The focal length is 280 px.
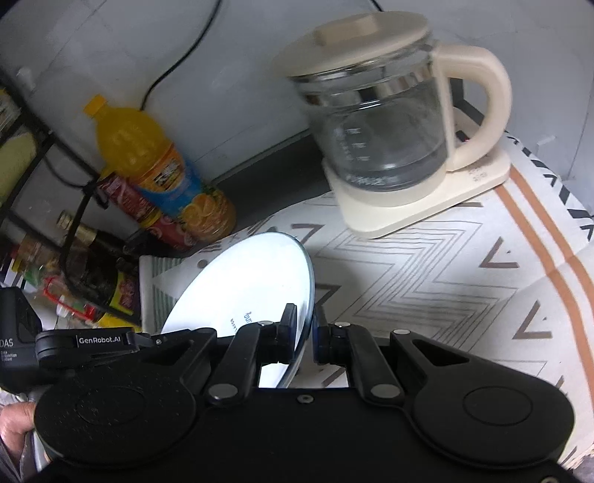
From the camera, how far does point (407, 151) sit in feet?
0.743

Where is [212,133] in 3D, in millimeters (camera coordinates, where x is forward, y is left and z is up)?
(371, 136, 165)

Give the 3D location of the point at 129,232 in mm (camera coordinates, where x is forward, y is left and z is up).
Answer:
(436, 322, 23)

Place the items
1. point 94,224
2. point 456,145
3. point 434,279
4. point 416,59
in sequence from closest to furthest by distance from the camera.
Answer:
point 416,59
point 434,279
point 456,145
point 94,224

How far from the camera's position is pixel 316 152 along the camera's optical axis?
403mm

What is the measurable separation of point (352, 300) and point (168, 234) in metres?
0.305

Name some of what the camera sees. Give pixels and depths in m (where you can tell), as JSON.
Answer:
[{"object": "orange juice bottle", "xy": [160, 167], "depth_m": 0.299}, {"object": "glass kettle", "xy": [386, 123]}, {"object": "patterned cloth", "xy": [427, 268], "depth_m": 0.265}]

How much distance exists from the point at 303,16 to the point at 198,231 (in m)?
0.334

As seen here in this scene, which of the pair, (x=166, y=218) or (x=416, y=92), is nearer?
(x=416, y=92)

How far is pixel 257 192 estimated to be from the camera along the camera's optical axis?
42.4cm

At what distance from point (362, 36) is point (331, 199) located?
217 millimetres

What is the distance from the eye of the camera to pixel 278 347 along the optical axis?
0.100 meters

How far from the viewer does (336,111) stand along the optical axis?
209 mm

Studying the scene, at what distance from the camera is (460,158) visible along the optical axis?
25.4cm

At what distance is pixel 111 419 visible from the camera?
0.124 ft

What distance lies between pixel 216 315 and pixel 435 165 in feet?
0.806

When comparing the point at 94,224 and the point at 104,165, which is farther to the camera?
the point at 94,224

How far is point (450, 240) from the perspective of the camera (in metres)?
0.267
